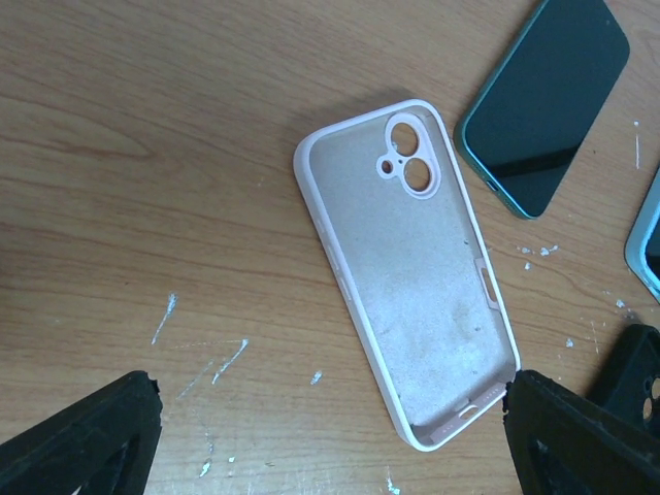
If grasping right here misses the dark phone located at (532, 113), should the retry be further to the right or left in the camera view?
right
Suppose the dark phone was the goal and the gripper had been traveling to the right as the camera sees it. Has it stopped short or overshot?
stopped short
